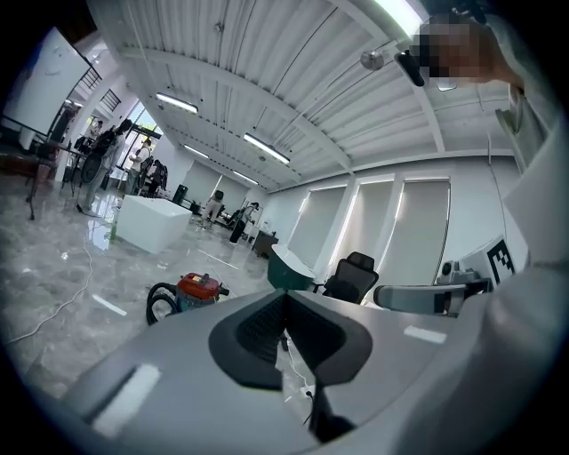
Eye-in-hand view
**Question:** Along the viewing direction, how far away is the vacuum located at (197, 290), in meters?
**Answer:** 0.762 meters

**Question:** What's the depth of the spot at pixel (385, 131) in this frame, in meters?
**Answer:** 1.489 meters

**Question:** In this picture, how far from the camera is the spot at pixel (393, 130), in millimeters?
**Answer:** 1379 millimeters

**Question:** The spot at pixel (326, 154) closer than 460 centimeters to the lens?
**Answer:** yes

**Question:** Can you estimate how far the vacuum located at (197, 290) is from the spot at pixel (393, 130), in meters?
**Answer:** 2.940 meters

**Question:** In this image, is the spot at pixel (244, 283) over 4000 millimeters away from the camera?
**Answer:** no

